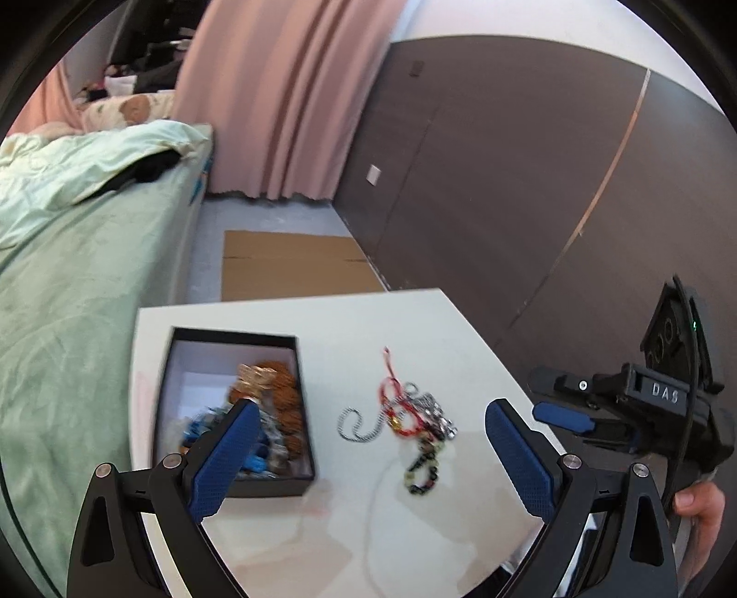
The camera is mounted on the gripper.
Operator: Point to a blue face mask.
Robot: This photo doesn't show any blue face mask.
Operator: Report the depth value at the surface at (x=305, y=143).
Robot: 1270 millimetres
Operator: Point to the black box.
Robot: (x=303, y=409)
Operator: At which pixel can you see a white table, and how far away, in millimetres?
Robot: (x=286, y=317), 303 millimetres
